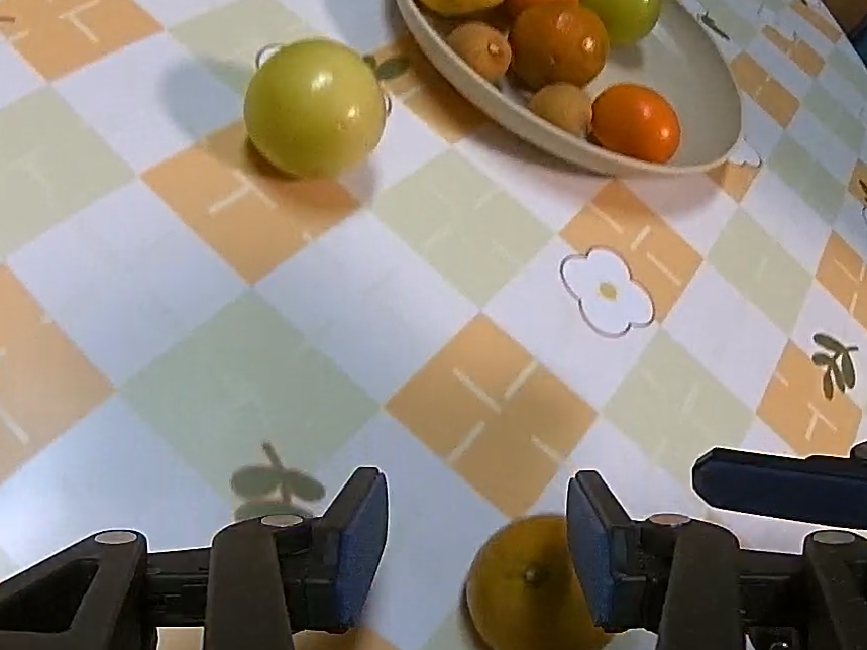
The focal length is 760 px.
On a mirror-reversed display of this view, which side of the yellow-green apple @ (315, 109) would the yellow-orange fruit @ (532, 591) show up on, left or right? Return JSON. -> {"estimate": "left"}
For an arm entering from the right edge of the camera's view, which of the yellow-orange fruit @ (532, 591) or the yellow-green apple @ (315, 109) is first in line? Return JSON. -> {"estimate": "the yellow-orange fruit"}
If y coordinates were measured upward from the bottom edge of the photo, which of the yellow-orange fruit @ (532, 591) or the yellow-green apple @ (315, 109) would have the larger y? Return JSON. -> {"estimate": "the yellow-green apple"}
